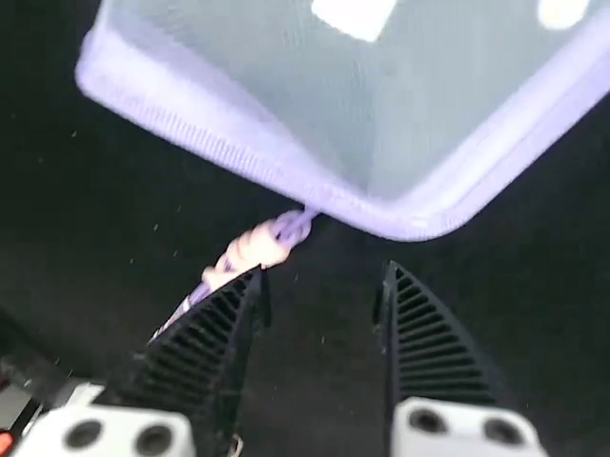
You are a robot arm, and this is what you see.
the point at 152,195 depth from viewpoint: 0.171 m
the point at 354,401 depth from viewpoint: 0.223 m
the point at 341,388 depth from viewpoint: 0.219 m
